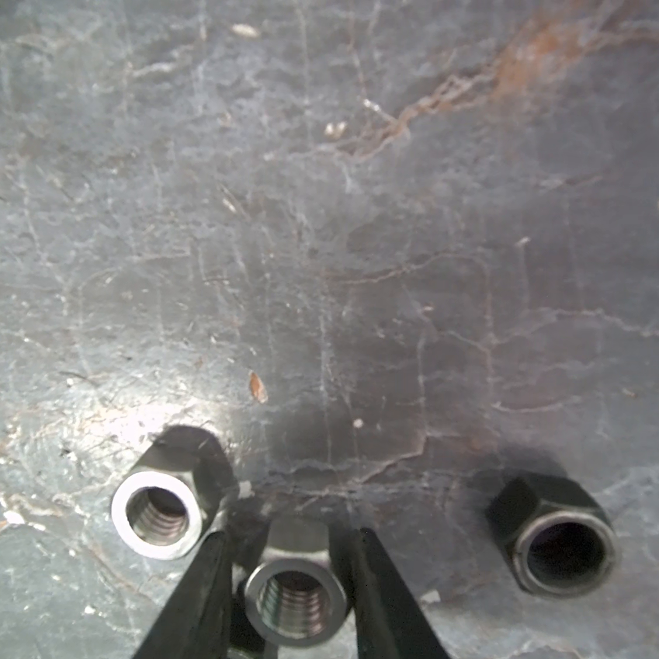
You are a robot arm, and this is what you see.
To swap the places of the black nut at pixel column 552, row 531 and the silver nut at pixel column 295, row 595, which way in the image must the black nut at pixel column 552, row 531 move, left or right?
left
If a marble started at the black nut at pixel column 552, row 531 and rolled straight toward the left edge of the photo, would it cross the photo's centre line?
yes
